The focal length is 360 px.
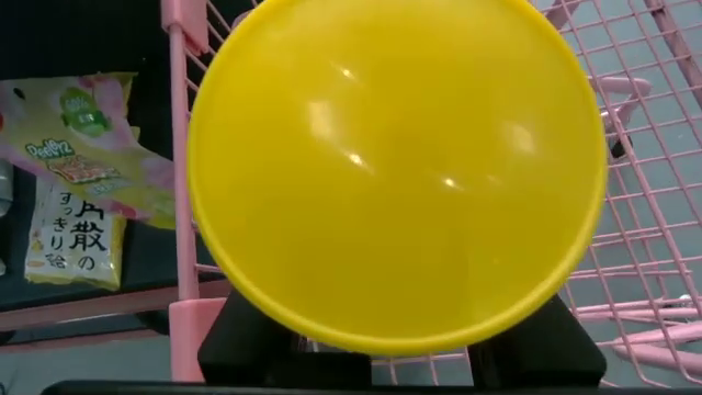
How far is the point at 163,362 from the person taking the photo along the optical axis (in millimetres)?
945

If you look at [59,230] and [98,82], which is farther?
[59,230]

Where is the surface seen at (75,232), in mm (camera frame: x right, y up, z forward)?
(-318, -40, 420)

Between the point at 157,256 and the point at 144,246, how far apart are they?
0.02m

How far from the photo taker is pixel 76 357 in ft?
3.21

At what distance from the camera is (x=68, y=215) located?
0.43m

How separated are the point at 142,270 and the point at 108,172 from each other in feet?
0.55

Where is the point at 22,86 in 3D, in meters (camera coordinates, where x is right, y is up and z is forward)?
(-0.221, 0.075, 0.247)

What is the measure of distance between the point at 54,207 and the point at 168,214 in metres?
0.18

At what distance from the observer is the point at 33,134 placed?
0.27 metres

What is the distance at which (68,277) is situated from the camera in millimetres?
421

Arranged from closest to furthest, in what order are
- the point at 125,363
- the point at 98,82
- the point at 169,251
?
the point at 98,82 < the point at 169,251 < the point at 125,363

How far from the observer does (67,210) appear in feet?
1.40

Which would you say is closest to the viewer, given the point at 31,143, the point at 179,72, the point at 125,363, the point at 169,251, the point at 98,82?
the point at 179,72

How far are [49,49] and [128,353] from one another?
0.96m

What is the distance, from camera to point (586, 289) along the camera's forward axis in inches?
31.05

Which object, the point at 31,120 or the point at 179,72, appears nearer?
the point at 179,72

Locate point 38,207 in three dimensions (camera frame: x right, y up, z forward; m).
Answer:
(-0.373, -0.013, 0.437)

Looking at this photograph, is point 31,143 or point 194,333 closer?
point 194,333

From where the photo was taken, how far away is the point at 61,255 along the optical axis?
420 millimetres

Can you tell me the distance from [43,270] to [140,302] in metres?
0.12

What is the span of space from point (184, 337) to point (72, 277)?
370mm

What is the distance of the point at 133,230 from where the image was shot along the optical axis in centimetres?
43.0
